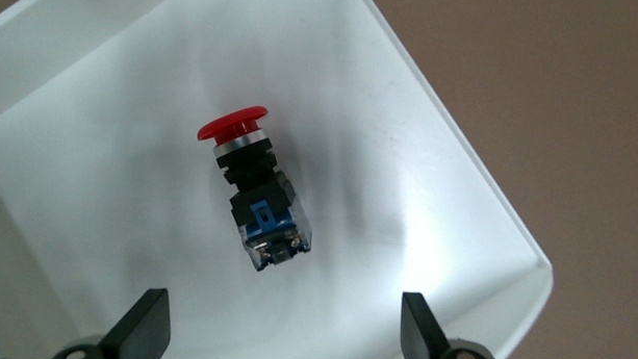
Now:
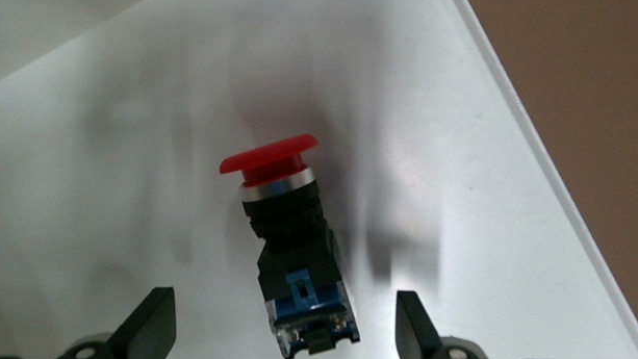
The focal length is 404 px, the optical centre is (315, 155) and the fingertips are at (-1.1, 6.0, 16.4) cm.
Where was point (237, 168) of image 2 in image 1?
[210, 134]
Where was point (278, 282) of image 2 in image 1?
[245, 212]
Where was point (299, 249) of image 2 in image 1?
[258, 186]
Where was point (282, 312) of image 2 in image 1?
[251, 234]
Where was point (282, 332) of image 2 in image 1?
[253, 250]
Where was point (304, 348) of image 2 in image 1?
[271, 262]
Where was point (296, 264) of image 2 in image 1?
[257, 197]
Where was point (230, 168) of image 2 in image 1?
[204, 134]
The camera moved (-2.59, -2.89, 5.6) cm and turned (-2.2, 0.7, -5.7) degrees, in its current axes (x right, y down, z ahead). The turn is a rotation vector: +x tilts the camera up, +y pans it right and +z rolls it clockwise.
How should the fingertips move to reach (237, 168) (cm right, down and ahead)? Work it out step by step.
Match in image 1: (210, 134)
Lens distortion: small
With the camera's turn undone = (210, 134) rotated by (2.2, -0.7, 5.7) degrees = (208, 108)
Disparity in y = 108 - 168 = -60 px
Pixels from centre = 108 - 155 = -47 px
Depth = (focal length * move down - pixels from centre * move ahead) / disparity = (404 * (-2.89) - (-47) * 5.6) / (-60) = (-1167.56 - (-263.2)) / (-60) = -904.36 / (-60) = 15.1 cm
Right of the camera = (x - centre x) * depth / focal length = (237 - 315) * 15.1 / 404 = -2.9 cm
Down from the camera = (y - centre y) * depth / focal length = (168 - 155) * 15.1 / 404 = 0.5 cm
From the fingertips = (right, down, depth) - fingertips = (-2.9, 0.5, 15.1) - (-1.1, 6.0, 16.4) = (-1.8, -5.5, -1.3) cm
Is that point where the fingertips would close? no
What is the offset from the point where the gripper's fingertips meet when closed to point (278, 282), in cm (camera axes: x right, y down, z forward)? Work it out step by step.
Match in image 1: (245, 212)
Lens distortion: small
With the camera's turn undone = (245, 212) rotated by (2.2, -0.7, 5.7) degrees = (236, 189)
Disparity in y = 189 - 282 = -93 px
Pixels from centre = 189 - 155 = 34 px
Depth = (focal length * move down - pixels from centre * move ahead) / disparity = (404 * (-2.89) - 34 * 5.6) / (-93) = (-1167.56 - 190.4) / (-93) = -1357.96 / (-93) = 14.6 cm
Right of the camera = (x - centre x) * depth / focal length = (278 - 315) * 14.6 / 404 = -1.3 cm
Down from the camera = (y - centre y) * depth / focal length = (282 - 155) * 14.6 / 404 = 4.6 cm
From the fingertips = (right, down, depth) - fingertips = (-1.3, 4.6, 14.6) - (-1.1, 6.0, 16.4) = (-0.2, -1.4, -1.8) cm
Is that point where the fingertips would close? maybe
